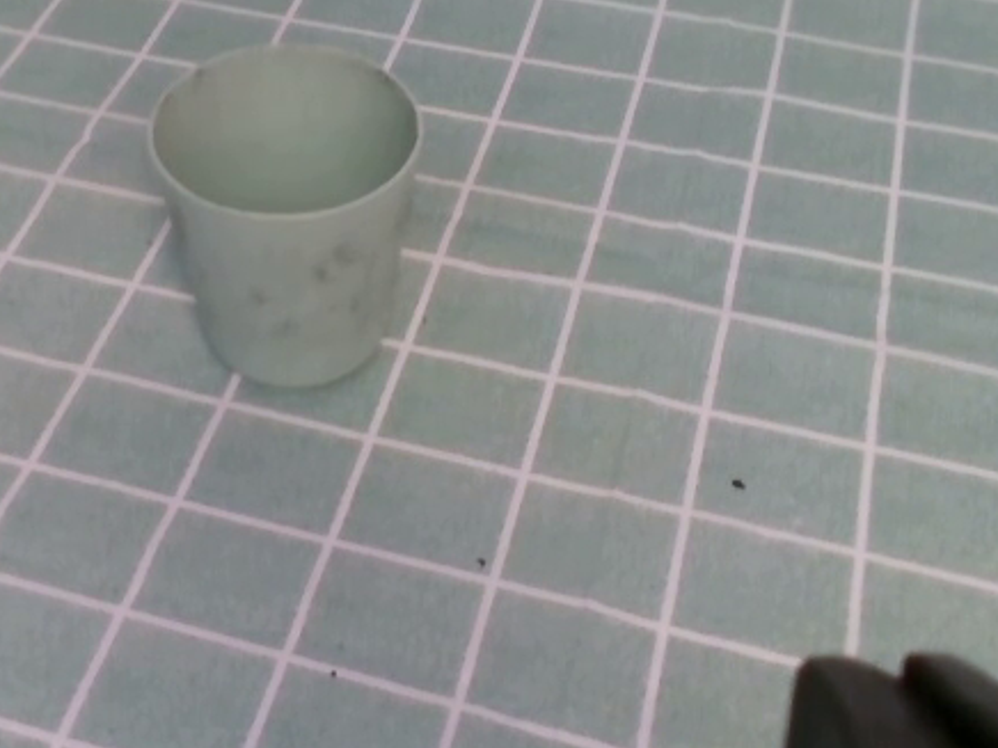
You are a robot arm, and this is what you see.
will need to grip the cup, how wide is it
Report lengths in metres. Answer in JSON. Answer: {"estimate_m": 0.070}
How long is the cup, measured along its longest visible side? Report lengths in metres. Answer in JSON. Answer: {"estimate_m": 0.103}
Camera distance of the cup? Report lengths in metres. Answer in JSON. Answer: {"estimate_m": 0.374}
